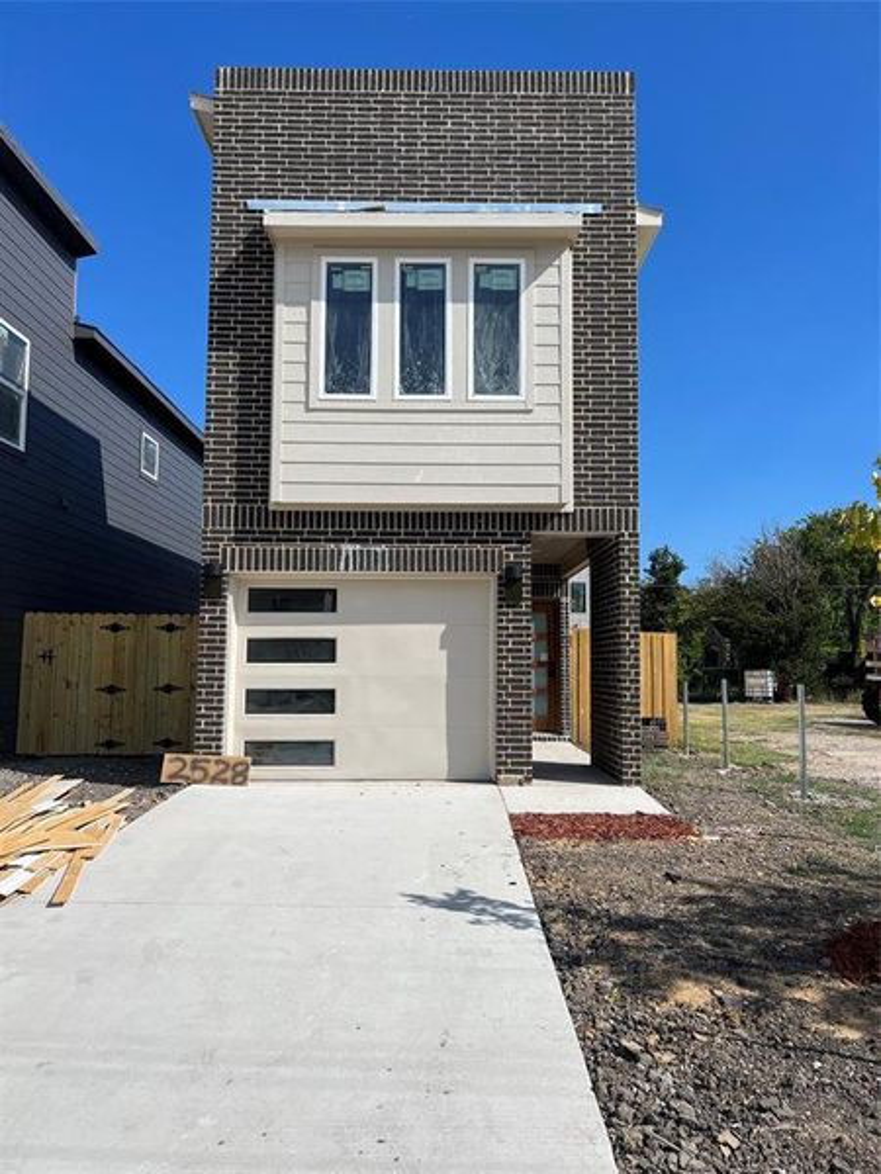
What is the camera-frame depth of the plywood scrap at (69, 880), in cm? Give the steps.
Edge pixels: (81, 853), (55, 907)
Actual size parallel to the image plane ≈ 37.5 cm
Size in the image = sqrt((81 - 55)^2 + (907 - 853)^2) = 60 px
Focal length ≈ 910 px
Distance = focal length * actual size / size in the image = 910 * 37.5 / 60 = 568.8 cm
